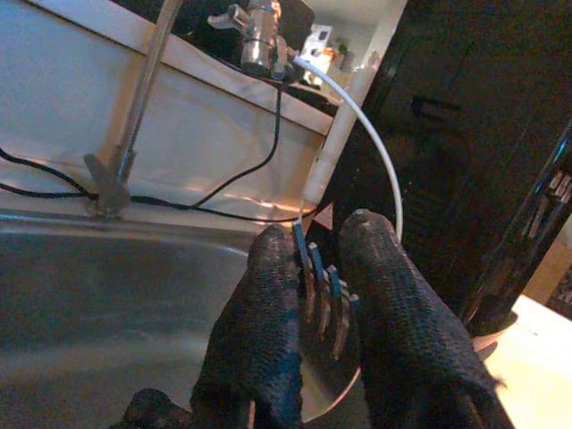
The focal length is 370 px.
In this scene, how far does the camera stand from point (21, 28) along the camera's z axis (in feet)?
1.168

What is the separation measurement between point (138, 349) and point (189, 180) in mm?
256

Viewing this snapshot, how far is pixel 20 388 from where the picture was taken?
1.282 feet

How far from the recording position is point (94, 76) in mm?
412

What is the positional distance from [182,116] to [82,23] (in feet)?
0.539

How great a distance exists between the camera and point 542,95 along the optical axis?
36.8cm

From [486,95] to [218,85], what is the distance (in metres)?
0.337

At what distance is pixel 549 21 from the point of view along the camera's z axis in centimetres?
36.6

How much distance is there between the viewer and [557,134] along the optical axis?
35.9cm

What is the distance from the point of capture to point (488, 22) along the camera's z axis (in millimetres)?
409

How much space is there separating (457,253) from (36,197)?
1.639ft

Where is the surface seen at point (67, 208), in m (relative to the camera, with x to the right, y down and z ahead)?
(-0.266, -0.009, 0.433)

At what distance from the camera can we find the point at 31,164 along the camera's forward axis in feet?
1.252

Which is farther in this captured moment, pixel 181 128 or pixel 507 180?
pixel 181 128

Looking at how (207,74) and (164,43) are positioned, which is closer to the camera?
(164,43)

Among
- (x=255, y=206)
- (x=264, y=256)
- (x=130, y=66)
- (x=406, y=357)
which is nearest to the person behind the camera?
(x=406, y=357)

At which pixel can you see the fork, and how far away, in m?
[323,295], 0.082 m

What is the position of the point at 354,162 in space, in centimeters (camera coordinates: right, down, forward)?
(10.2, -8.5, 56.9)
